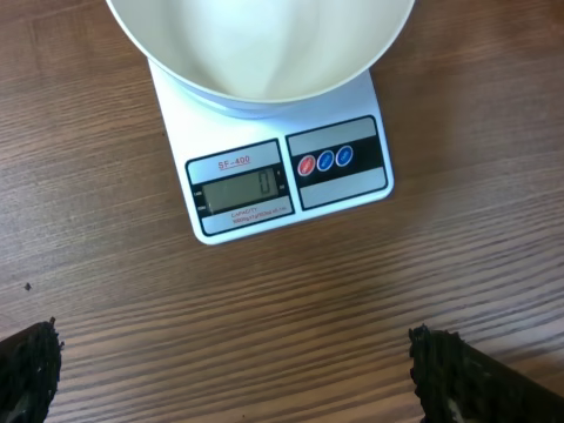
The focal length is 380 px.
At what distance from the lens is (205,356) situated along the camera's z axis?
281 mm

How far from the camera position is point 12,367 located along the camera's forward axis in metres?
0.072

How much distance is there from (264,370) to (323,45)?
0.777 feet

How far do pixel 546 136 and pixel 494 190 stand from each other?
0.214 ft

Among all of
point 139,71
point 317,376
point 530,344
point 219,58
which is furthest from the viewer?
point 530,344

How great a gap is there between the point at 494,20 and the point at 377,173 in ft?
0.553

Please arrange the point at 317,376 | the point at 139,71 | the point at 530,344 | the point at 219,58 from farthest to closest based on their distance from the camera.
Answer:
the point at 530,344 → the point at 317,376 → the point at 139,71 → the point at 219,58

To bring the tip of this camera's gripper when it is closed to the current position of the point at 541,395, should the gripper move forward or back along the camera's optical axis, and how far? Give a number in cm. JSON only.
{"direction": "back", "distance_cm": 2.7}

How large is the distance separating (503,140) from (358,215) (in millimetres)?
137

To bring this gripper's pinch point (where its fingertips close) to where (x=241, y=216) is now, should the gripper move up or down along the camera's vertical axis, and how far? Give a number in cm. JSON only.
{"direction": "up", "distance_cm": 3.0}

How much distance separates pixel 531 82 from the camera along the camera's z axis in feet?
1.089

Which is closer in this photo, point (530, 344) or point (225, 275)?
point (225, 275)

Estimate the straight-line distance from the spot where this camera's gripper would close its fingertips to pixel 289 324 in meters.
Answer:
0.206

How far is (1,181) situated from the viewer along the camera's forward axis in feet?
0.840

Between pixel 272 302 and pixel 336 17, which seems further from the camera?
pixel 272 302

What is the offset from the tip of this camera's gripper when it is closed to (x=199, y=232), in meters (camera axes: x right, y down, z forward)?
(-0.049, -0.019, 0.171)

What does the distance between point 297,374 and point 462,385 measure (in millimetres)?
229

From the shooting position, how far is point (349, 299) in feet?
0.989

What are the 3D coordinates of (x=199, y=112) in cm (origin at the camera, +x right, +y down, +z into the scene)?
(-5.8, -6.9, 25.9)

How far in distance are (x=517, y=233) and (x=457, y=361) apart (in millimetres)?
287

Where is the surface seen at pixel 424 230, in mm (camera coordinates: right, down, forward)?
(112, 15, 313)

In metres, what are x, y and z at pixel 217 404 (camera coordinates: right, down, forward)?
(-0.048, 0.146, 0.282)

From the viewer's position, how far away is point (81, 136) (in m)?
0.267

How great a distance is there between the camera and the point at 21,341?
0.076m

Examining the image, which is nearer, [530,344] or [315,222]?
[315,222]

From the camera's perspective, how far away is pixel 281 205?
276 millimetres

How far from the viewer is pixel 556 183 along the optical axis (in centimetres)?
33.4
